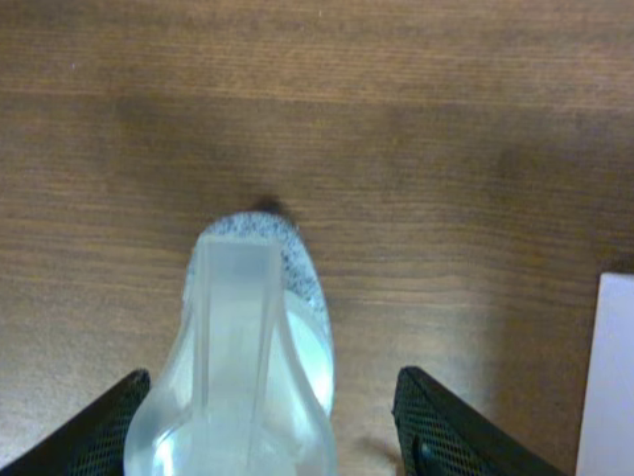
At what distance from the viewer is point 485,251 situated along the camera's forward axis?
0.780 feet

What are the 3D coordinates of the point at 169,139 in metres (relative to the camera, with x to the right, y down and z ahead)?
(-0.081, -0.054, 0.228)

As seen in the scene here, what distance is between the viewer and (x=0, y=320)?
230 mm

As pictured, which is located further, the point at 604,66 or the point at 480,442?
the point at 604,66

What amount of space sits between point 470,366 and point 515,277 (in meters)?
0.054

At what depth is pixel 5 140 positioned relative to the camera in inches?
8.83

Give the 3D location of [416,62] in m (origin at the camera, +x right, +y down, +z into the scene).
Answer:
(0.052, -0.092, 0.231)

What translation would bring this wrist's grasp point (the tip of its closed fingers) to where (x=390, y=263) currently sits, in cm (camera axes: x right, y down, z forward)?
(4.8, -2.0, 14.2)

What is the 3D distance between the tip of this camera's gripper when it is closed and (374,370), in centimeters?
15.6

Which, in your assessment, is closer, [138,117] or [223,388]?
[223,388]

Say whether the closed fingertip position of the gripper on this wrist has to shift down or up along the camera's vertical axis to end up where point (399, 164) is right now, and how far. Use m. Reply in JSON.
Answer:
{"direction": "up", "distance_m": 0.073}

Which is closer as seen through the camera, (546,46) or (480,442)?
(480,442)

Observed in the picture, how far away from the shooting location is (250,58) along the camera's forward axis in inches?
8.96

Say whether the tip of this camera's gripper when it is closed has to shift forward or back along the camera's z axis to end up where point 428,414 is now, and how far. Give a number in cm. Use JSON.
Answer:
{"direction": "back", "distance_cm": 1.7}

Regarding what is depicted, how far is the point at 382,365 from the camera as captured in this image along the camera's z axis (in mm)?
240

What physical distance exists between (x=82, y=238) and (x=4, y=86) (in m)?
0.095

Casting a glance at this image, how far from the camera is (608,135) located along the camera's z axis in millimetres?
236

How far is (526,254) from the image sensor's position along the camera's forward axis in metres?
0.239

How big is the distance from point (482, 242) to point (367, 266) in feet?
0.204

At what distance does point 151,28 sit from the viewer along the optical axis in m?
0.224

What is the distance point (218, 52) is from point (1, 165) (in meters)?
0.137

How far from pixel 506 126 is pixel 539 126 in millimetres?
17

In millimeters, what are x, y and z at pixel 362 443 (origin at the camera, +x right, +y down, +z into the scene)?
(25, 115, 242)

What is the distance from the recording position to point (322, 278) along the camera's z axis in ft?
0.776

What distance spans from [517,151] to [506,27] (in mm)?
65
